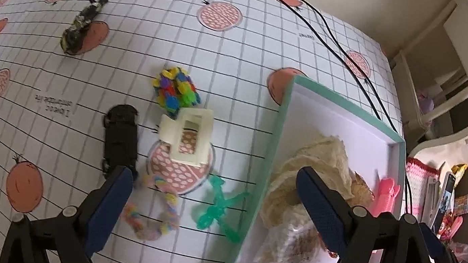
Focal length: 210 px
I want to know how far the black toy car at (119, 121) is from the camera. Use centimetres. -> 18.2 cm
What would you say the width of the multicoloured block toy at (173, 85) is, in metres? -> 0.038 m
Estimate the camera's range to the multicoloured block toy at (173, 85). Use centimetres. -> 19.7 cm
